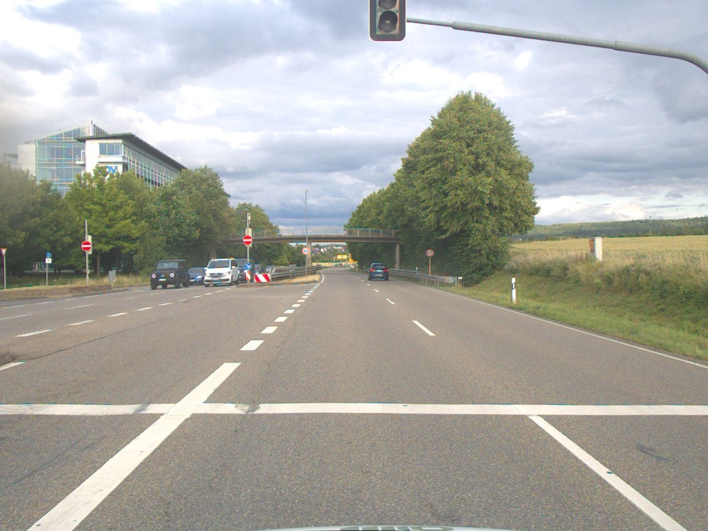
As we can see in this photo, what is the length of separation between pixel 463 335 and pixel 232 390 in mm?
7899

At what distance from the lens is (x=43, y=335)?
15771mm

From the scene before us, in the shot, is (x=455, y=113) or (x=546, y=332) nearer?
(x=546, y=332)

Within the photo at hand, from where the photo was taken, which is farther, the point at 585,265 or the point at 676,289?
the point at 585,265

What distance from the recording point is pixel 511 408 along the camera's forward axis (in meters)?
7.62

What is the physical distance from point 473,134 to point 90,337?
132ft

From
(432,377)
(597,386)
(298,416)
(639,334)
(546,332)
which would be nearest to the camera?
(298,416)

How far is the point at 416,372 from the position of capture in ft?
33.0

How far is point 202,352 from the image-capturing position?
40.9 feet

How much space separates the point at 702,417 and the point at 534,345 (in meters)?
6.29

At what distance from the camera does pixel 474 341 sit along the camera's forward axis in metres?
14.1

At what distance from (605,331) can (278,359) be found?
856 centimetres

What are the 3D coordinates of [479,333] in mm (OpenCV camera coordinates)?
(2795, 1441, 15915)

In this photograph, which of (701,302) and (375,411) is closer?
(375,411)

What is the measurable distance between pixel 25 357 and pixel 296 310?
1194cm

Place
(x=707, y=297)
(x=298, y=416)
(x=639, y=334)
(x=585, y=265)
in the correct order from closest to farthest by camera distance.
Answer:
(x=298, y=416), (x=639, y=334), (x=707, y=297), (x=585, y=265)

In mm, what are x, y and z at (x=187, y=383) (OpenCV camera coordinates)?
(-2104, 1426, 9044)

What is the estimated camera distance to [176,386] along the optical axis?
8869 millimetres

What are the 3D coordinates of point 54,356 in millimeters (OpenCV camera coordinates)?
(-4899, 1417, 11720)

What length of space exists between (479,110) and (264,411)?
155 feet

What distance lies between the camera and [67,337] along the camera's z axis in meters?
15.0

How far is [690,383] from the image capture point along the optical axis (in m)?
9.27

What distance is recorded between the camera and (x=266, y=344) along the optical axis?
1346cm
